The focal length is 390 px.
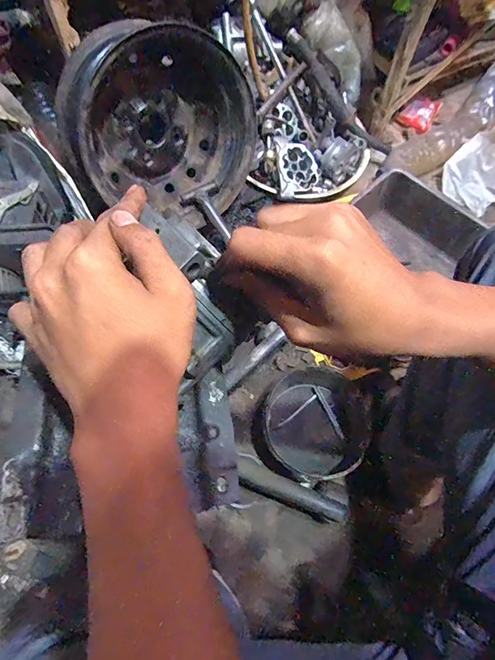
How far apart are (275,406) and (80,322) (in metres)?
0.592

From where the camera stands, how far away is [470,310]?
0.810 ft

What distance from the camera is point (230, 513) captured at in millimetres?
687

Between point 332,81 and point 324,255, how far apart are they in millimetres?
963

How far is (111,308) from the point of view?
19.9cm

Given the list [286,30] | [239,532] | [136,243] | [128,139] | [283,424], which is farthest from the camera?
[286,30]

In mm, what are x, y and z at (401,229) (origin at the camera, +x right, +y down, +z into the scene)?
(355, -231, 907)

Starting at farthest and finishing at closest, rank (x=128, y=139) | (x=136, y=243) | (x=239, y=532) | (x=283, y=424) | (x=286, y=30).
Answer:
(x=286, y=30), (x=128, y=139), (x=283, y=424), (x=239, y=532), (x=136, y=243)

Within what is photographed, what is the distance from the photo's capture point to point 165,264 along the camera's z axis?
0.214 m

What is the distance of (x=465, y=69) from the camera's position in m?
1.065

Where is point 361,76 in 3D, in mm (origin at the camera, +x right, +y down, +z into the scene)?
(290, -641, 991)

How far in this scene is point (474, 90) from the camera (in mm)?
1106

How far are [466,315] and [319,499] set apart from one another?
1.580ft

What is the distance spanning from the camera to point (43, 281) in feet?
0.674

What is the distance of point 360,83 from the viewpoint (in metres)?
1.005

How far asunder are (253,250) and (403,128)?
1103mm

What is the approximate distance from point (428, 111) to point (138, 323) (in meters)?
1.191

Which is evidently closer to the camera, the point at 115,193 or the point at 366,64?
the point at 115,193

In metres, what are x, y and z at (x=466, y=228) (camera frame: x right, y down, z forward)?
(0.481, -0.222, 0.862)

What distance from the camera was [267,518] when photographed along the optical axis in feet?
2.251

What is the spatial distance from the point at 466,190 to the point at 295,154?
0.456 meters

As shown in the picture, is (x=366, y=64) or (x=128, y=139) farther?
(x=366, y=64)

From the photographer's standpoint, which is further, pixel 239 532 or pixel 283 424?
pixel 283 424
